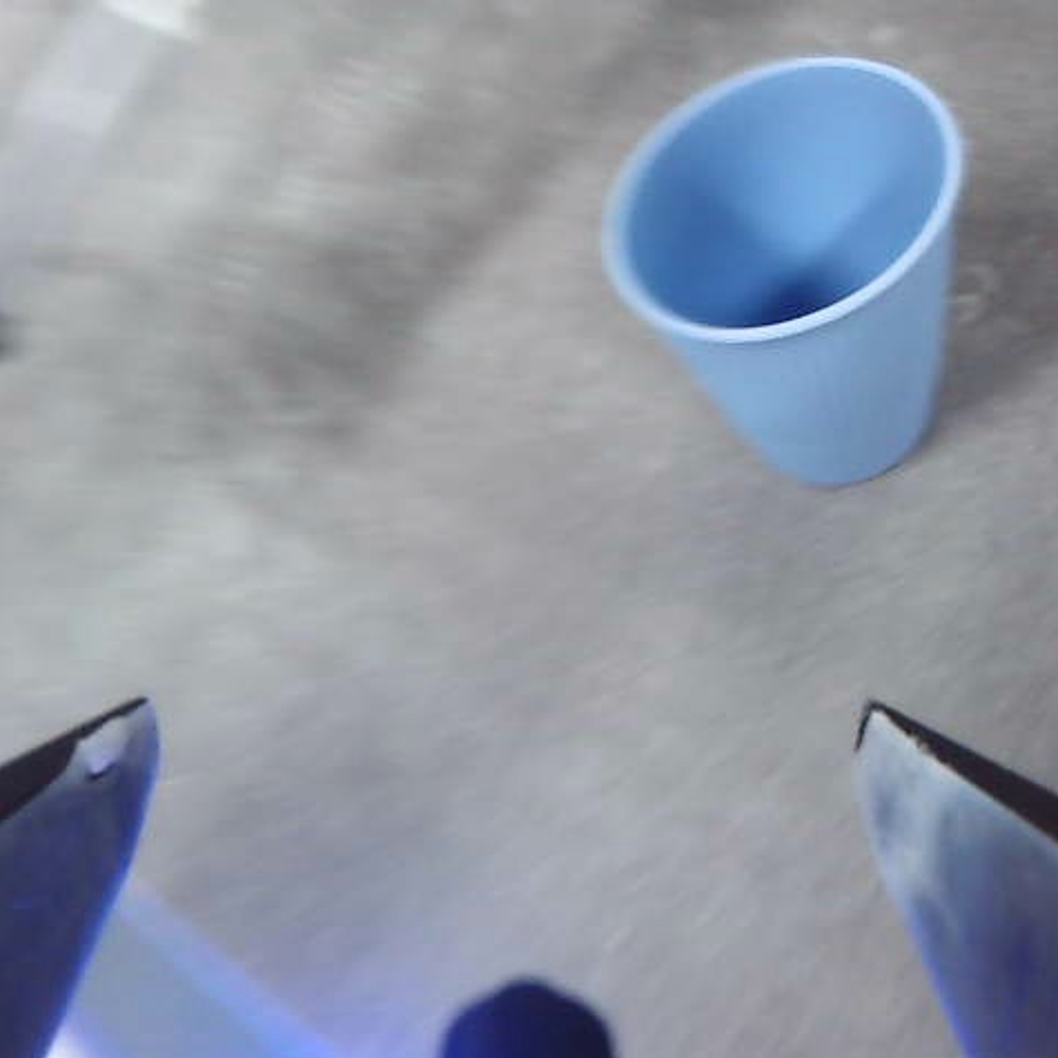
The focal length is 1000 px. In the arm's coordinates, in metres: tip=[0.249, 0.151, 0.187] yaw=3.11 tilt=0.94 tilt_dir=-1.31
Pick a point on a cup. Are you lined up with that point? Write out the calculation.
Cup: pixel (796, 255)
Where the gripper would land, going straight down: (746, 922)
Gap right in the image: about 0.045 m
Gap up in the image: about 0.172 m
Image right, in the arm's axes = (cos(yaw), sin(yaw)) = (cos(3.11), sin(3.11)) = (-1.000, 0.032)
Image up, in the arm's axes = (-sin(yaw), cos(yaw)) = (-0.032, -1.000)
Move = gap right * image right + gap up * image up = 0.045 * (-1.000, 0.032) + 0.172 * (-0.032, -1.000) = (-0.051, -0.171) m
New position = tip + move = (0.249, 0.151) + (-0.051, -0.171) = (0.198, -0.020) m
Distance to move = sqrt((-0.051)^2 + (-0.171)^2) = 0.178 m
Lined up (within 0.02 m)? 0.178 >= 0.02, so no
